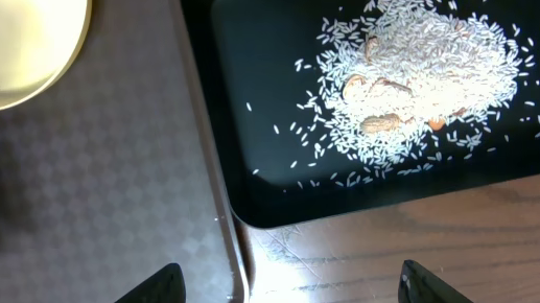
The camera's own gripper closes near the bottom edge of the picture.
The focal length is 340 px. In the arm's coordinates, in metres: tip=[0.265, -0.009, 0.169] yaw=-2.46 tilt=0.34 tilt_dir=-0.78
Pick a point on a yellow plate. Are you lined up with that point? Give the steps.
Yellow plate: pixel (20, 18)
Spot straight below the gripper: (294, 190)
Error right in the picture ~ -0.217 m
Error up in the picture ~ 0.134 m
Picture right, in the arm's axes = (cos(yaw), sin(yaw)) = (cos(-2.46), sin(-2.46)) = (-0.777, -0.630)
Picture up, in the arm's axes = (-sin(yaw), cos(yaw)) = (0.630, -0.777)
Move = error right * picture right + error up * picture up = -0.217 * (-0.777, -0.630) + 0.134 * (0.630, -0.777) = (0.253, 0.033) m
Goal = tip + move = (0.265, -0.009) + (0.253, 0.033) = (0.518, 0.024) m
Distance to move = sqrt(0.253**2 + 0.033**2) = 0.255 m
Lined up (within 0.02 m)? 0.255 >= 0.02, so no
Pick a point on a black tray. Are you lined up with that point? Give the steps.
Black tray: pixel (254, 22)
Spot straight below the gripper: (294, 190)
Error right in the picture ~ -0.033 m
Error up in the picture ~ 0.130 m
Picture right, in the arm's axes = (cos(yaw), sin(yaw)) = (cos(-2.46), sin(-2.46)) = (-0.777, -0.630)
Picture up, in the arm's axes = (-sin(yaw), cos(yaw)) = (0.630, -0.777)
Move = error right * picture right + error up * picture up = -0.033 * (-0.777, -0.630) + 0.130 * (0.630, -0.777) = (0.108, -0.080) m
Goal = tip + move = (0.265, -0.009) + (0.108, -0.080) = (0.373, -0.089) m
Distance to move = sqrt(0.108**2 + (-0.080)**2) = 0.134 m
Lined up (within 0.02 m)? 0.134 >= 0.02, so no
